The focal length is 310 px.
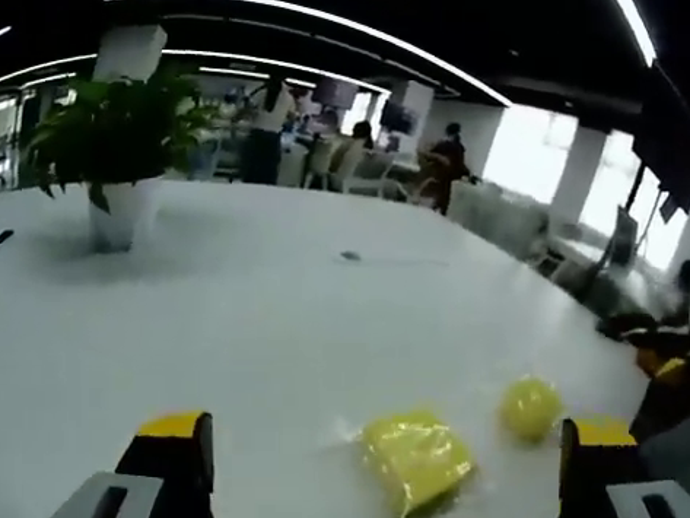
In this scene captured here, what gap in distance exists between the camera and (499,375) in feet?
1.245

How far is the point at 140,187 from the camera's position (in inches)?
16.74

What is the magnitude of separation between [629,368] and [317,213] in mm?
918

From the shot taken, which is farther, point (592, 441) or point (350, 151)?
point (350, 151)

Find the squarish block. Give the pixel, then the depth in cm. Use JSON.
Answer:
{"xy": [415, 460], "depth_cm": 20.2}

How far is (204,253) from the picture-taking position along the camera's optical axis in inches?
20.37

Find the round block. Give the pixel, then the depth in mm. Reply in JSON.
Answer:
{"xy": [528, 407], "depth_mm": 271}

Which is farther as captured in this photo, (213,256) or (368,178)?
(368,178)

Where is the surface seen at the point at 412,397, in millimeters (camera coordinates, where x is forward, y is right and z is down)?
(320, 73, 157)

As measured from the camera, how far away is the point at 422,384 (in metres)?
0.342

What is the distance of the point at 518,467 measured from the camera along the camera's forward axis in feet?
0.763

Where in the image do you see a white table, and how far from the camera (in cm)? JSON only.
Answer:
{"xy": [199, 317], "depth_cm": 36.3}

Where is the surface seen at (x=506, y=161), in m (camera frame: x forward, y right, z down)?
(4.726, 2.797, -1.775)

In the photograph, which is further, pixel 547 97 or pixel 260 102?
pixel 547 97

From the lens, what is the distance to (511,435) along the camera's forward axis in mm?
277

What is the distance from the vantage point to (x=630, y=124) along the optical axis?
268.9cm

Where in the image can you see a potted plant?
[117, 151]

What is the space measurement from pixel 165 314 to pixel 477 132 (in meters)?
6.062

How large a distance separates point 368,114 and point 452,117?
1.748m

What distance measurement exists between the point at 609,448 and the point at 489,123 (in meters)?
6.101

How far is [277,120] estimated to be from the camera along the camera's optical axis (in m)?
2.565
